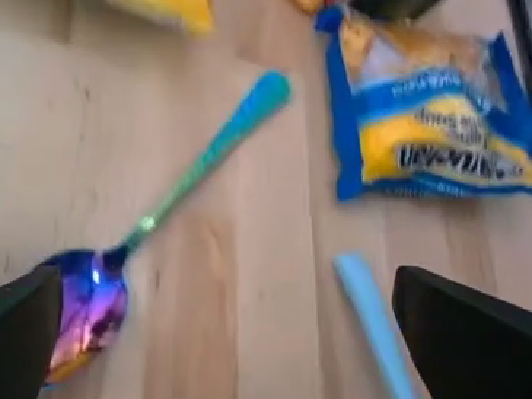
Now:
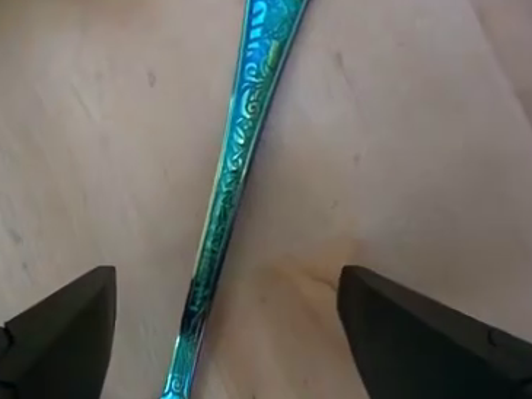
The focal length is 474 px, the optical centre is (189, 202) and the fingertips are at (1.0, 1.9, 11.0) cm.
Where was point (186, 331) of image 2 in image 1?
[150, 217]
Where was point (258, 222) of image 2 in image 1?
[202, 194]
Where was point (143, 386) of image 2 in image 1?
[110, 234]
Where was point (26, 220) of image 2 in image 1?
[91, 133]
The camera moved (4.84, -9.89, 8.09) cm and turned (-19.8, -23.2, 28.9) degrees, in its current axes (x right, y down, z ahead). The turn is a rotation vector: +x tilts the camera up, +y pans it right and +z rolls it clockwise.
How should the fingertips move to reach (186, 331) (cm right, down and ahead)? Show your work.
Same point in image 1: (150, 217)
Lens distortion: small
Corrected for the turn = (150, 217) rotated by (19.8, 23.2, -28.9) degrees = (313, 17)
Disparity in y = 17 - 331 = -314 px
Pixels from centre = 17 - 202 = -185 px
Depth = (focal length * move down - pixels from centre * move ahead) / disparity = (474 * (-9.89) - (-185) * 8.09) / (-314) = (-4687.86 - (-1496.65)) / (-314) = -3191.21 / (-314) = 10.2 cm
Right of the camera = (x - centre x) * depth / focal length = (186 - 189) * 10.2 / 474 = -0.1 cm
Down from the camera = (y - centre y) * depth / focal length = (331 - 202) * 10.2 / 474 = 2.8 cm
From the fingertips = (right, down, depth) - fingertips = (-0.1, 2.8, 10.2) - (1.0, 1.9, 11.0) = (-1.1, 0.9, -0.8) cm
Would the fingertips close on that exact spot? yes
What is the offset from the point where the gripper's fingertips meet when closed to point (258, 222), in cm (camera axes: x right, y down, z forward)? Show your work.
Same point in image 1: (202, 194)
Lens distortion: small
Corrected for the turn = (202, 194) rotated by (19.8, 23.2, -28.9) degrees = (356, -43)
Disparity in y = -43 - 222 = -265 px
Pixels from centre = -43 - 202 = -245 px
Depth = (focal length * move down - pixels from centre * move ahead) / disparity = (474 * (-9.89) - (-245) * 8.09) / (-265) = (-4687.86 - (-1982.05)) / (-265) = -2705.81 / (-265) = 10.2 cm
Right of the camera = (x - centre x) * depth / focal length = (258 - 189) * 10.2 / 474 = 1.5 cm
Down from the camera = (y - centre y) * depth / focal length = (222 - 202) * 10.2 / 474 = 0.4 cm
From the fingertips = (right, down, depth) - fingertips = (1.5, 0.4, 10.2) - (1.0, 1.9, 11.0) = (0.5, -1.5, -0.8) cm
Would the fingertips close on that exact spot? maybe
